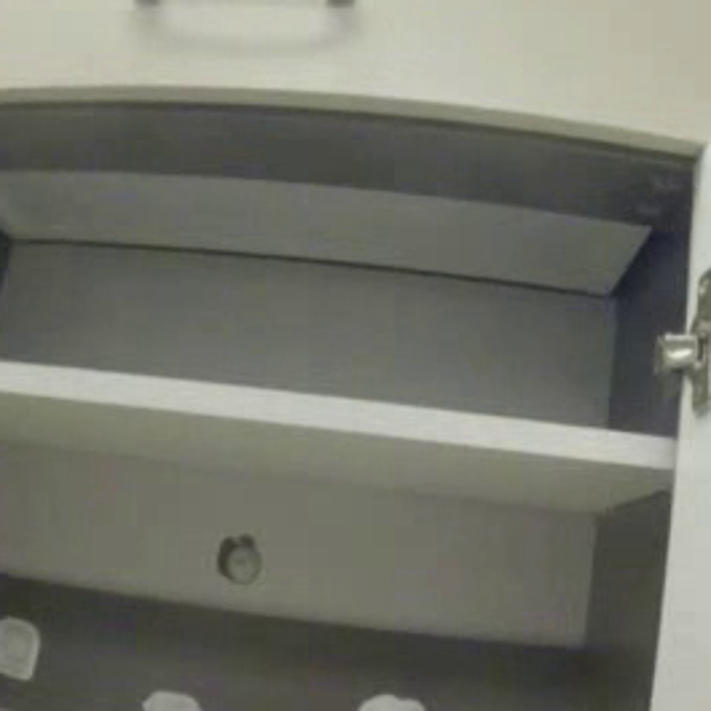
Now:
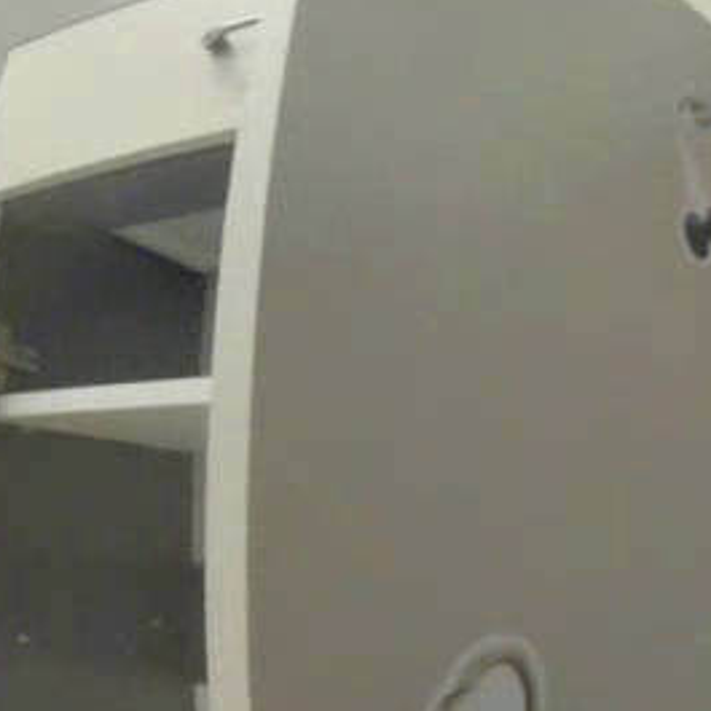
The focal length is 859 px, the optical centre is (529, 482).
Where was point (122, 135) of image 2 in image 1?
[3, 67]
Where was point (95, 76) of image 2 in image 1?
out of view
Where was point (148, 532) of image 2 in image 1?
out of view
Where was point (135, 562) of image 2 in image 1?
out of view
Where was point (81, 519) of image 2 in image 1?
out of view
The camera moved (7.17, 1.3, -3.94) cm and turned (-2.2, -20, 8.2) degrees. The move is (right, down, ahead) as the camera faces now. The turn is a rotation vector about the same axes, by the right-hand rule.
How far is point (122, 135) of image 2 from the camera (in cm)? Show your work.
Same point in image 1: (3, 67)
Lens distortion: too large to triangulate
Depth by eye: about 43.2 cm
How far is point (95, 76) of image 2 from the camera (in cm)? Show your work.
Same point in image 1: out of view, so can't triangulate
Depth by eye: about 44.3 cm
